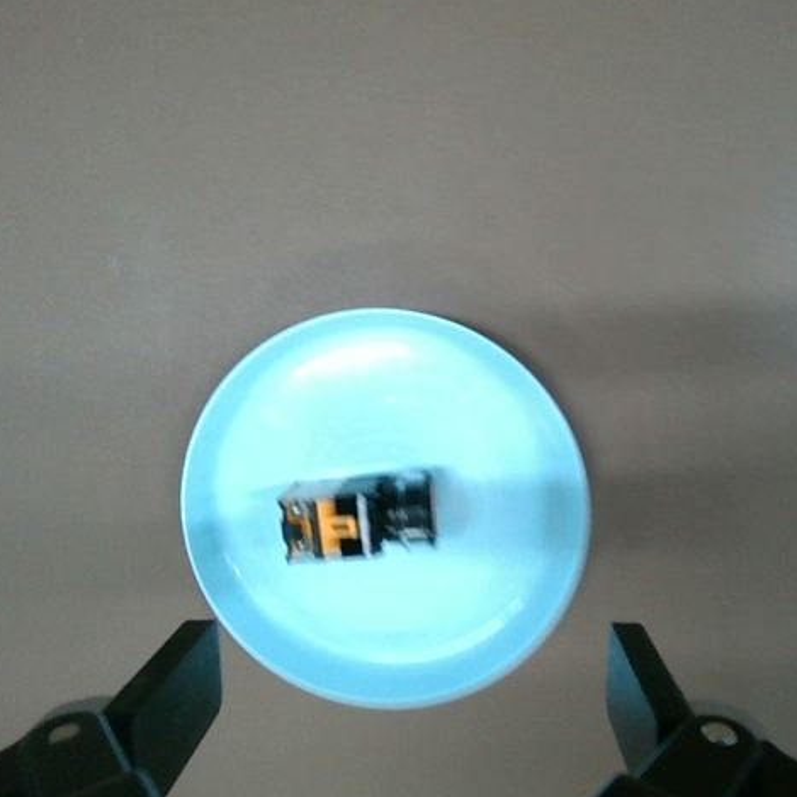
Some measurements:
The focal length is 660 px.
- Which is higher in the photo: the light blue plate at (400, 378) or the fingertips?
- In the photo, the light blue plate at (400, 378) appears higher than the fingertips.
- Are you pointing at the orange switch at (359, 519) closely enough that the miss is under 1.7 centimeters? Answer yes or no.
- No.
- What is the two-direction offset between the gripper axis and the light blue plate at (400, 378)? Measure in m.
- Shift 0.015 meters to the left and 0.064 meters up.
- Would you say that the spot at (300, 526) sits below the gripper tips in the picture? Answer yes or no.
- No.
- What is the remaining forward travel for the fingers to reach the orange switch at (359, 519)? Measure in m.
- 0.117 meters along the approach axis.
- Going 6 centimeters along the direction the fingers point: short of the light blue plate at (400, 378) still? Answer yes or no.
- Yes.
